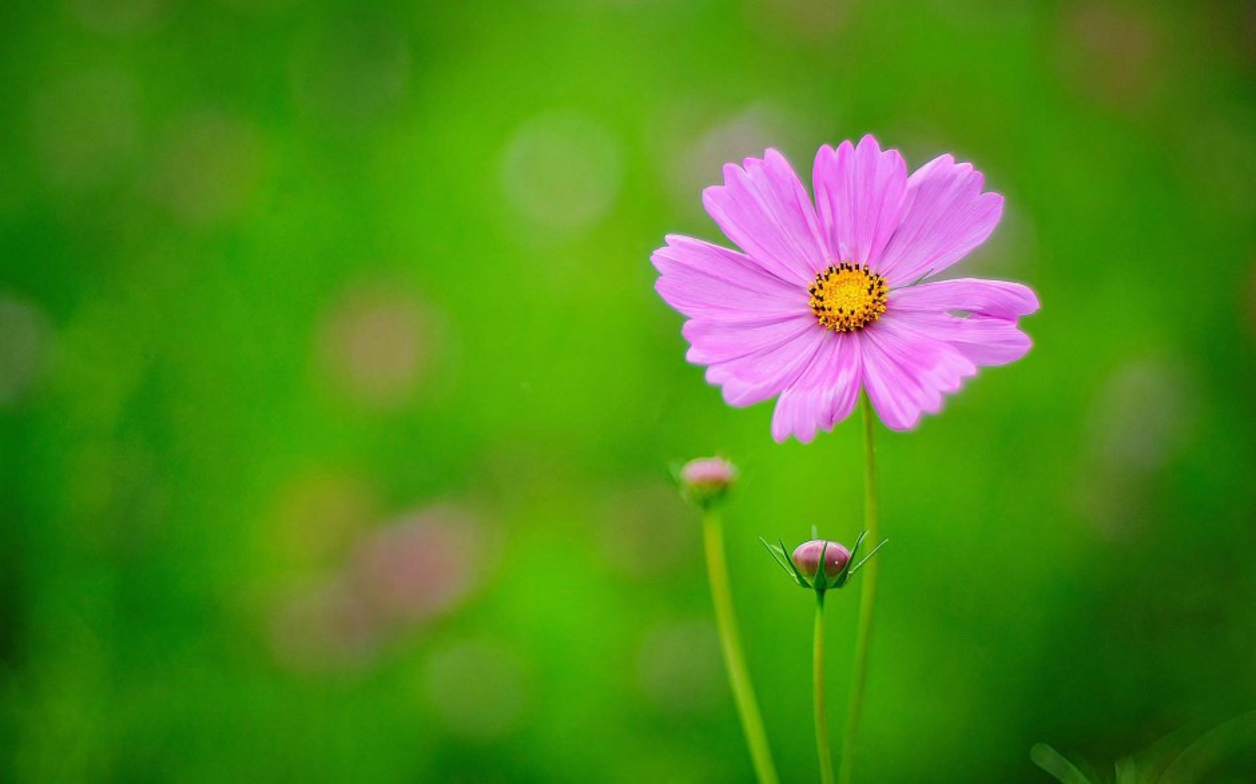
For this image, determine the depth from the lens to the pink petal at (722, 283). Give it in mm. 236
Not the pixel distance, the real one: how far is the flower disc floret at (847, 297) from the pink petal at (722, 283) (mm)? 24
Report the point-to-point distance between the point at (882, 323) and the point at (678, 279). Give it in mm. 41
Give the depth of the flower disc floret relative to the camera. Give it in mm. 238
